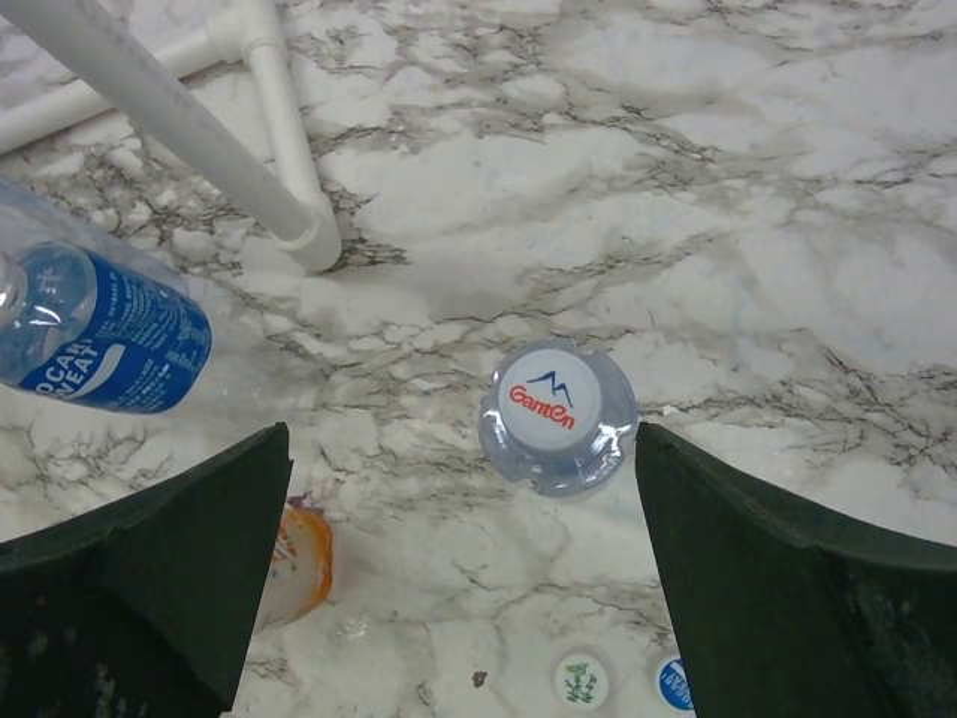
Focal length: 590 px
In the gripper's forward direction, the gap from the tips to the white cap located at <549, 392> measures 1.0 in.
